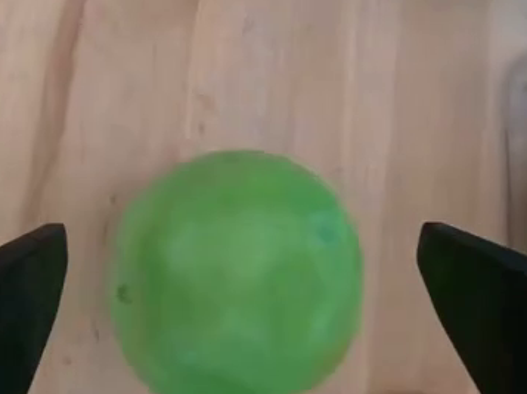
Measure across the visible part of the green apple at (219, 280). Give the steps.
True size ≈ 6.9 cm
Edges: (112, 280), (362, 280)
Size in pixels = 362 − 112 = 250 px
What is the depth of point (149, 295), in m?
0.123
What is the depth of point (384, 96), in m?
0.210
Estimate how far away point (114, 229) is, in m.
0.182
